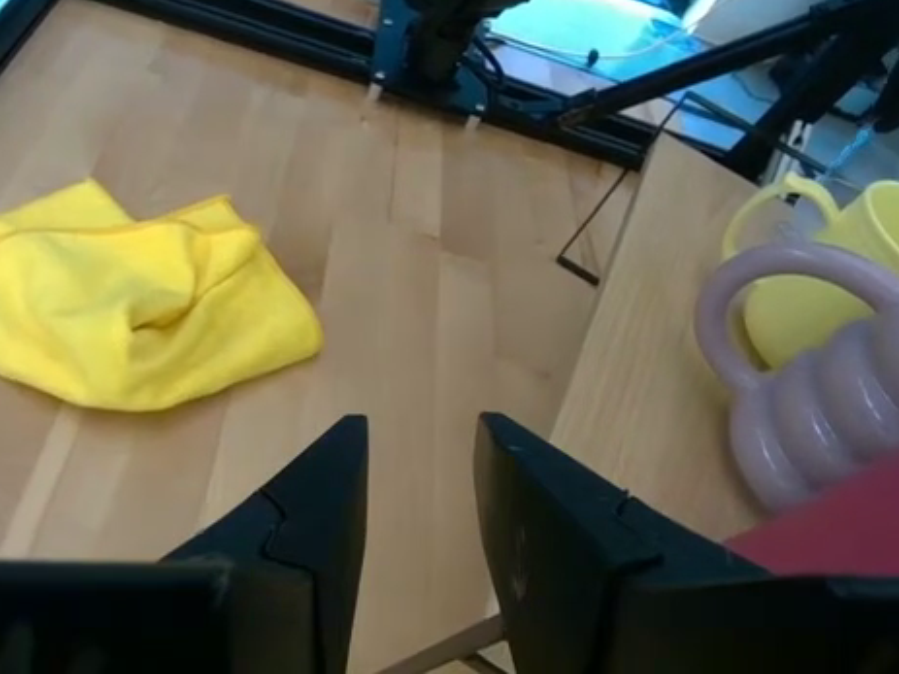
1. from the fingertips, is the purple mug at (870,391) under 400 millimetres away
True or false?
true
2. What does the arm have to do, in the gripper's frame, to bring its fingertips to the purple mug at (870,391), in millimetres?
180 right, then 46 down, then 116 forward
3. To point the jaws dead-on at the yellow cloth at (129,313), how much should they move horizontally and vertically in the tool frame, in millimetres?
144 left, then 56 down
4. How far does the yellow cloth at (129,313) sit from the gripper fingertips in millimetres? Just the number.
283
